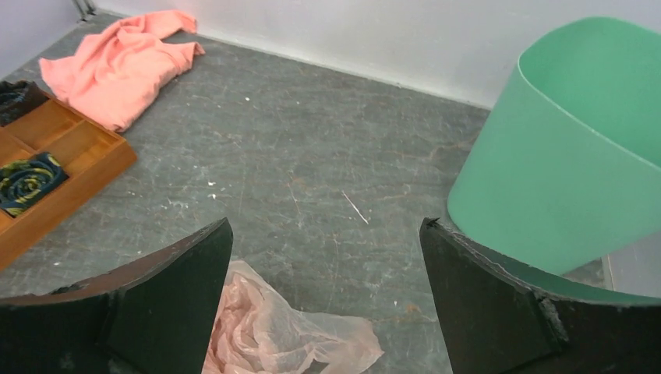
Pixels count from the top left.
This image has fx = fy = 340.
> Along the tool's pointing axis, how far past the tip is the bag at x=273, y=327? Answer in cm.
2.3
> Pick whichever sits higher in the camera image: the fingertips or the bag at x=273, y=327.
the fingertips
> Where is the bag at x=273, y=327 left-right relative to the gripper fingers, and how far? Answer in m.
left 0.054
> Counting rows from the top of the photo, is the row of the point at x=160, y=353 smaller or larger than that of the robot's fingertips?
larger
